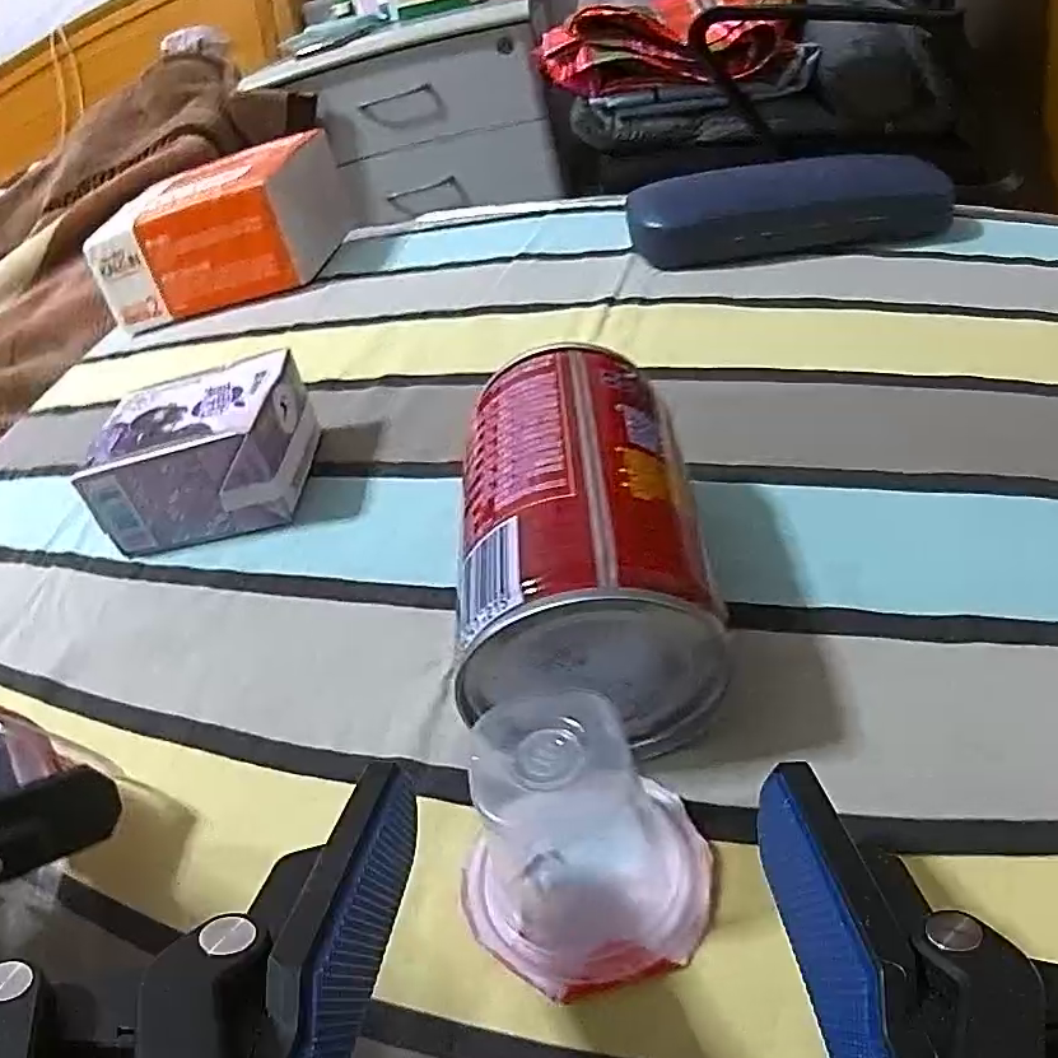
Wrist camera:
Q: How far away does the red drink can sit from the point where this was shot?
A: About 12.3 cm
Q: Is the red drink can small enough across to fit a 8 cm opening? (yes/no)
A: Yes
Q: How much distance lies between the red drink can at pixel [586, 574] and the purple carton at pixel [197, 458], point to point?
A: About 14.5 cm
